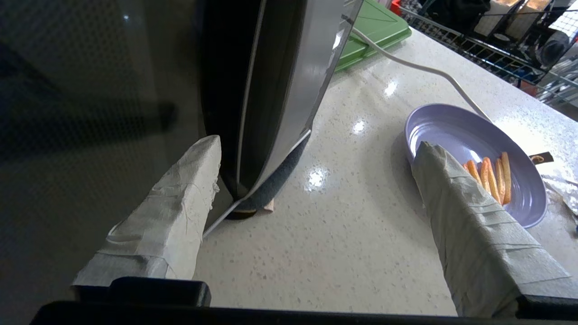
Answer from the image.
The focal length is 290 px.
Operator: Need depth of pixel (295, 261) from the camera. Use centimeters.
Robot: 27.3 centimeters
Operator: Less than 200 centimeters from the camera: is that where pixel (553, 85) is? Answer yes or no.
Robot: Yes
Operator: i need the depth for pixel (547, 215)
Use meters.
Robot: 0.390 meters
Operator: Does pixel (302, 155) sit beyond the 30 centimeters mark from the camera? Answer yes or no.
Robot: Yes
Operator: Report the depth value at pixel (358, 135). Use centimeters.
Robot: 39.9 centimeters
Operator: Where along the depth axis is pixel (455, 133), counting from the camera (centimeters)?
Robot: 44.2 centimeters
